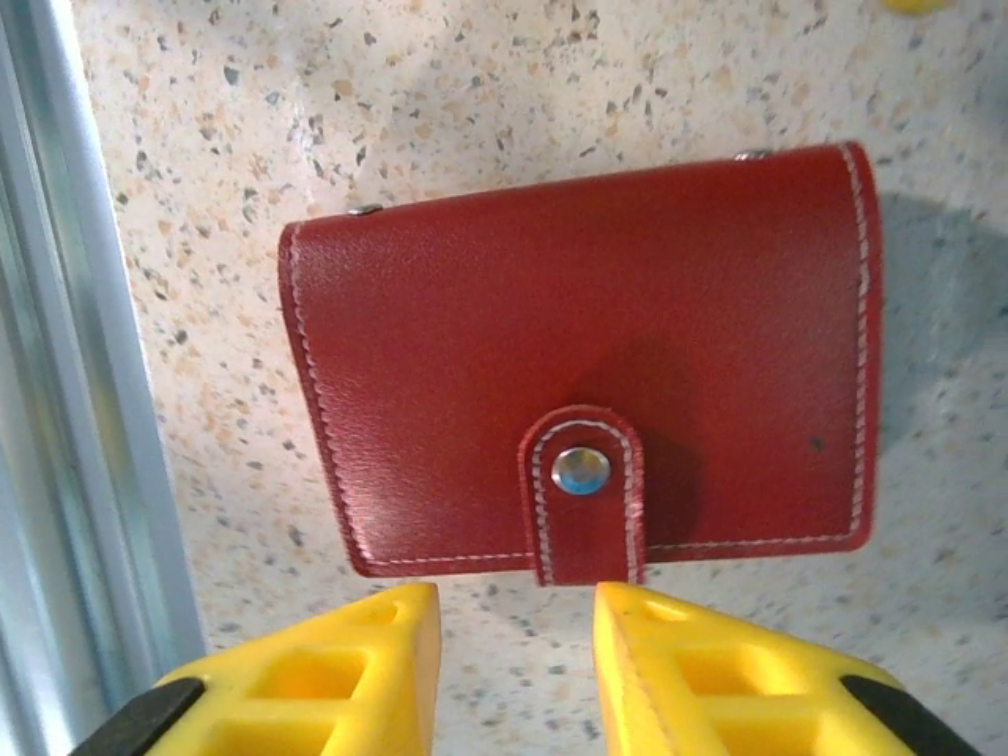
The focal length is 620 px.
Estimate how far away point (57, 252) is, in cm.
14.1
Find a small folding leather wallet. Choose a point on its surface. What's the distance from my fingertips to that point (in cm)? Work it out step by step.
Where the fingertips would meet: at (515, 613), depth ≈ 9.3 cm
Small folding leather wallet: at (586, 378), depth ≈ 10.9 cm
Ahead = object depth - fingertip depth = 10.9 - 9.3 = 1.6 cm
Right of the fingertips ≈ 1.3 cm
Down from the fingertips ≈ -3.6 cm
Straight-line distance = sqrt(ahead^2 + right^2 + down^2) = sqrt(1.6^2 + 1.3^2 + (-3.6)^2) = 4.1 cm
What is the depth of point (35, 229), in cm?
14.1
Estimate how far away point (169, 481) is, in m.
0.150
